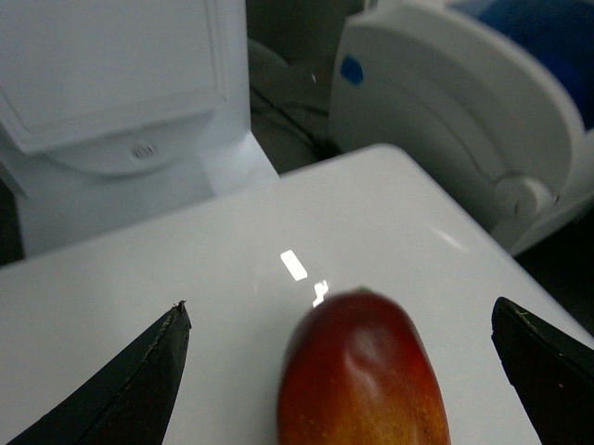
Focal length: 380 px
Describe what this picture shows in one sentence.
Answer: A shiny, rounded object coloured dark red and orange rests on a glossy white surface between two black gripper fingers, with white and grey equipment in the background.
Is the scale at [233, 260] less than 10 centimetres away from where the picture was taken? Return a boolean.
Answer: False
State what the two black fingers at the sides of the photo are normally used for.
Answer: They are used for gripping and picking up objects.
